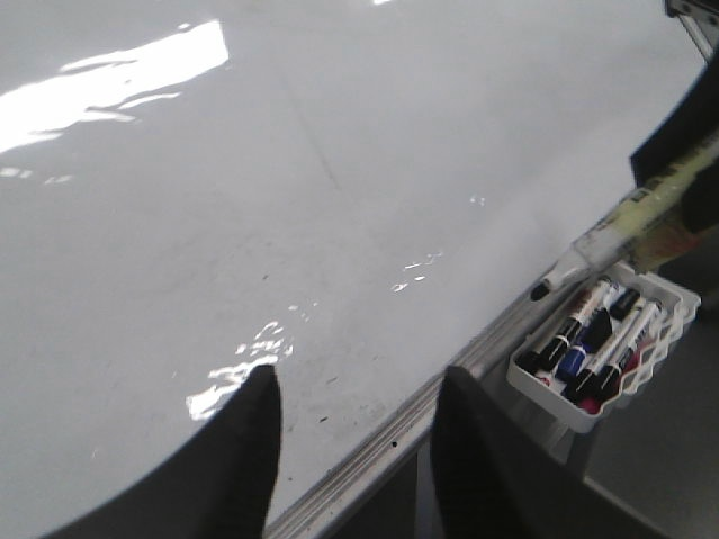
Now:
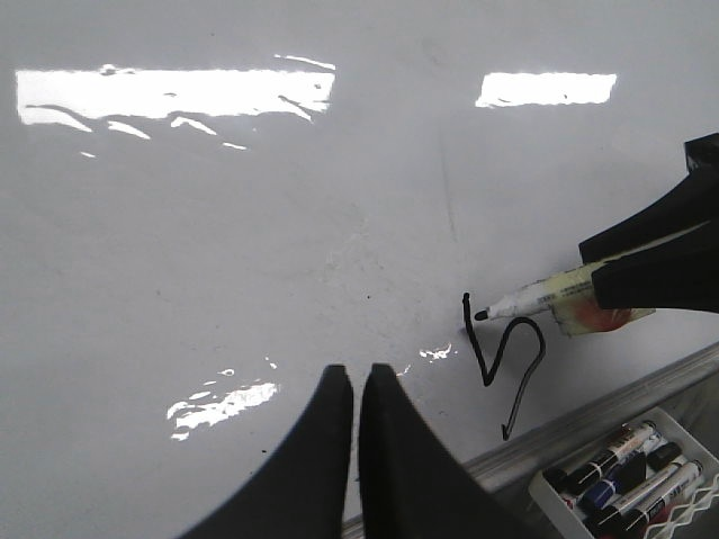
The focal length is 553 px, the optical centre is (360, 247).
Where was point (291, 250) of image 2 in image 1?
[164, 261]
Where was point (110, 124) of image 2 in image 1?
out of view
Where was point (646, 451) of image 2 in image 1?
[607, 306]
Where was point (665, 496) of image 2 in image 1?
[632, 344]
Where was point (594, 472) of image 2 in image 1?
[562, 343]
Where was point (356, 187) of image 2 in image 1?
[213, 172]
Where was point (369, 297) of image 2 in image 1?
[265, 277]
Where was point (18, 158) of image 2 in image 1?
out of view
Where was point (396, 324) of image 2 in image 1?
[303, 293]
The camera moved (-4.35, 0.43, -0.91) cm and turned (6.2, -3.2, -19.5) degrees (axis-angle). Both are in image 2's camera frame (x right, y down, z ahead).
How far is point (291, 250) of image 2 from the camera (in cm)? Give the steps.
Same point in image 1: (164, 261)
Lens distortion: small
Corrected for the turn = (164, 261) rotated by (-6.2, 3.2, 19.5) degrees = (194, 259)
Parallax in x = 194 - 291 = -97 px
Pixels from centre = 194 - 360 = -166 px
Depth = (focal length · move right - pixels from centre · move ahead) / parallax = (553 · (-4.35) - (-166) · (-0.91)) / (-97) = (-2405.55 - 151.06) / (-97) = -2556.61 / (-97) = 26.4 cm
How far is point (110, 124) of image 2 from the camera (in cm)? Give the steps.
Same point in image 1: out of view, so can't triangulate
Estimated depth ≈ 23.5 cm
